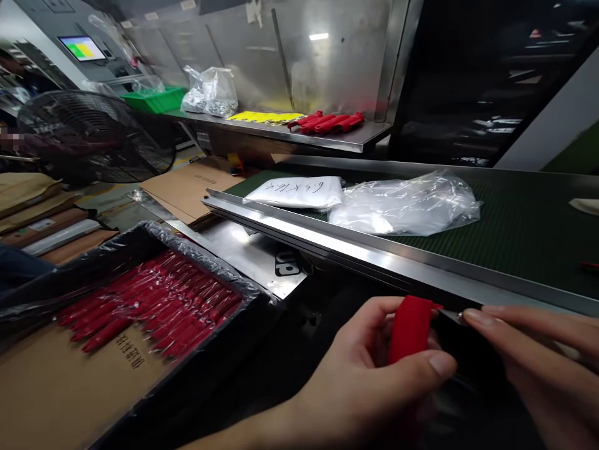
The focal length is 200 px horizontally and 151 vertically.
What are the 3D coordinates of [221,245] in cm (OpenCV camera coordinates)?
(-28.5, 10.1, 75.5)

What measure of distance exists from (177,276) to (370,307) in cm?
64.1

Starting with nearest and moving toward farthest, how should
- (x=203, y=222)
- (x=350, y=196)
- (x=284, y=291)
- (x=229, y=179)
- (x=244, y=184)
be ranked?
(x=350, y=196) → (x=284, y=291) → (x=244, y=184) → (x=203, y=222) → (x=229, y=179)

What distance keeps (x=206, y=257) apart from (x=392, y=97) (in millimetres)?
629

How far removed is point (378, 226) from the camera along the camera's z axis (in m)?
0.353

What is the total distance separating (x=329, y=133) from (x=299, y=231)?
31.0 centimetres

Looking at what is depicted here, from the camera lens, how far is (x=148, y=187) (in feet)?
3.458

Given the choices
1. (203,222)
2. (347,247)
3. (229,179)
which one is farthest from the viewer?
(229,179)

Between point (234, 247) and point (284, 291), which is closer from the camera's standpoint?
point (284, 291)

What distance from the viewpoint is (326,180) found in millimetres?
521

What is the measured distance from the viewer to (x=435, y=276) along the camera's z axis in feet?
0.851

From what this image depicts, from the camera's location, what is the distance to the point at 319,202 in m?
0.445

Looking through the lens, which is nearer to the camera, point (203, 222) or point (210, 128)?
point (203, 222)

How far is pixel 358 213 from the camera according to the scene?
394mm

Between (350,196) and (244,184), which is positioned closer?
(350,196)

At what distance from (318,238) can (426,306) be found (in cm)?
26.6

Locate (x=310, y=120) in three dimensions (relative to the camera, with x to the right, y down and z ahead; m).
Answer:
(0.029, -0.344, 0.496)

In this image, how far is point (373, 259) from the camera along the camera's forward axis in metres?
0.312

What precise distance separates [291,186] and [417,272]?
15.32 inches

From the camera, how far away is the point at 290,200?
1.535 feet

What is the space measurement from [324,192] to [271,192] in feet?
0.430

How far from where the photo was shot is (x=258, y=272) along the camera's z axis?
63.5 cm

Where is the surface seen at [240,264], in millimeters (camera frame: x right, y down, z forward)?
(-193, 175, 680)
